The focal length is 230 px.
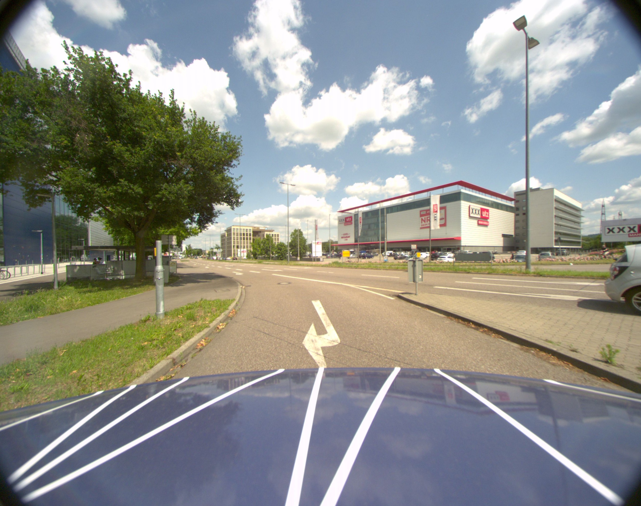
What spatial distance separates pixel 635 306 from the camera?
4.52m

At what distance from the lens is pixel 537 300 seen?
268 inches

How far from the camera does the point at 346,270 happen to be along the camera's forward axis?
19.6 meters

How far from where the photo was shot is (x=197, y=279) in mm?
15572

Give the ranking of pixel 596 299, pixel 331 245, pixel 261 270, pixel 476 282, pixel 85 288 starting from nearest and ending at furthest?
1. pixel 596 299
2. pixel 476 282
3. pixel 85 288
4. pixel 261 270
5. pixel 331 245

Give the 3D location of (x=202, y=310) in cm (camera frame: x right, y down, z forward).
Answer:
(-346, 159, 651)

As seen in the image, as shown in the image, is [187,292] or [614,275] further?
[187,292]

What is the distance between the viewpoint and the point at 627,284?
183 inches

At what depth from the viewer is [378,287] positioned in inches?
419

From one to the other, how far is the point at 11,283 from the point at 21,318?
16.3 meters

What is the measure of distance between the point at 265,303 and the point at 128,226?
1173 cm

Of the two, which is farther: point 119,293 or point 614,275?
point 119,293

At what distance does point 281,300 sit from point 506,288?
8824 mm

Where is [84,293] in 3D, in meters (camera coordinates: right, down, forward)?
(-11.42, 1.83, 10.85)

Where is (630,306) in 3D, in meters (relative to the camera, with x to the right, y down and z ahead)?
(6.37, 1.04, 4.64)

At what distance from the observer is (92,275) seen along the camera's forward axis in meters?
15.7

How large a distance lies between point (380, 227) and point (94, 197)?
156 ft

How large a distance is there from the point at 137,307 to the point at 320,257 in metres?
62.1

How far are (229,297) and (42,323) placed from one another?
4.85m

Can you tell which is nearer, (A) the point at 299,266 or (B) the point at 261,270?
(B) the point at 261,270

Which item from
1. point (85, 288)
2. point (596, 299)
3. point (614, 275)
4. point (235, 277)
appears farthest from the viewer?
point (235, 277)

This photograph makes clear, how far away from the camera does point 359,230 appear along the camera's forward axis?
154ft

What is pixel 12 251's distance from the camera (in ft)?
101
